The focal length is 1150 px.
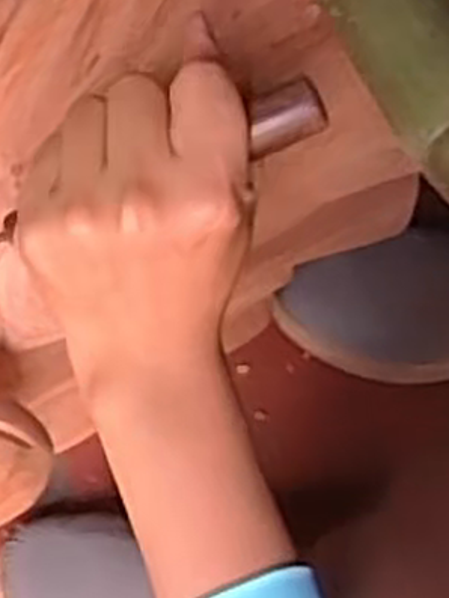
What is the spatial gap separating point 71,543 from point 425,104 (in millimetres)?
358

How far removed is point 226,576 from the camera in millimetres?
354

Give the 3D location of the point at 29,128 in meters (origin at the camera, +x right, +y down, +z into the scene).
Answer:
(-0.073, -0.063, 0.420)

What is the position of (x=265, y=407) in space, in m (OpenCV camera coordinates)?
(0.023, 0.061, 0.667)

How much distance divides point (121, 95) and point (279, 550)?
0.15m

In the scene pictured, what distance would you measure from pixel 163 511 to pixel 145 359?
0.152ft

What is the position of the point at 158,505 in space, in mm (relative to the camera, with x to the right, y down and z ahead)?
(-20, 63, 361)

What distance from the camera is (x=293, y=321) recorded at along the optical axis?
627mm

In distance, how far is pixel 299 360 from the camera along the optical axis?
2.197ft

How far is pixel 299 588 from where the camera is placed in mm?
357

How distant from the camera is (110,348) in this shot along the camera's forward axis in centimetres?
36.6

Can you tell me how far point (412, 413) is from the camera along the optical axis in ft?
2.20

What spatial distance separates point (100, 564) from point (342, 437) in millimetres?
159

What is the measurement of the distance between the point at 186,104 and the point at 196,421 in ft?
0.33

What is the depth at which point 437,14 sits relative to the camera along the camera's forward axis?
1.037 ft

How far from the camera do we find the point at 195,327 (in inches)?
14.42

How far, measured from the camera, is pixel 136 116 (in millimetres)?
346
